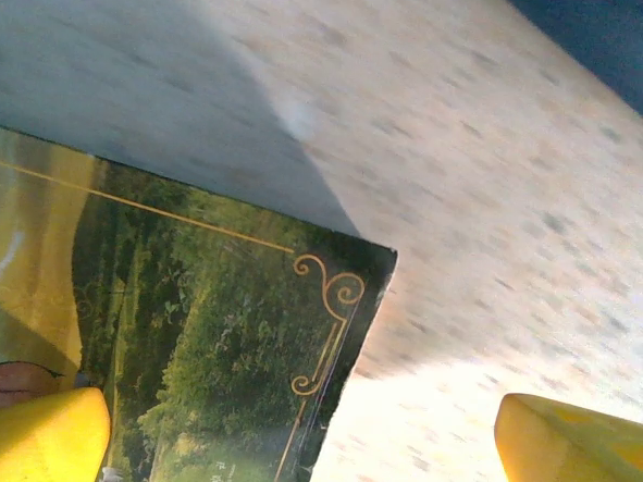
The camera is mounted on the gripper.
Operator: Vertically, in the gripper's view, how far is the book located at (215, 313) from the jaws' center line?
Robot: Go 2.3 cm up.
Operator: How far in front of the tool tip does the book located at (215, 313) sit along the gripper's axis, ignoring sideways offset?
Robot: 0.6 cm forward.
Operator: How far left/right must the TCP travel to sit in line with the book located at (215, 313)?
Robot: Approximately 1.8 cm to the left.
